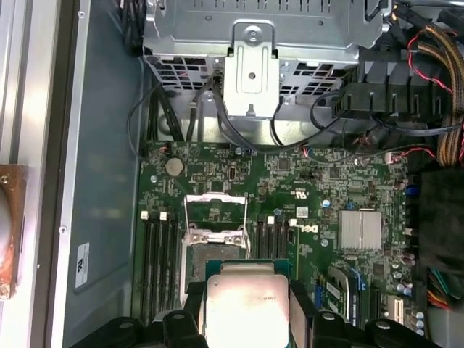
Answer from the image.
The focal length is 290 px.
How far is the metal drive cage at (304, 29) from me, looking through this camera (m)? 0.253 metres
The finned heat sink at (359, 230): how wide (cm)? 4.6 centimetres
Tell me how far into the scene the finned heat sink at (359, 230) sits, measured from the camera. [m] 0.313 metres
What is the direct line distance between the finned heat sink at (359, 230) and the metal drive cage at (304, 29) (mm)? 213 millimetres
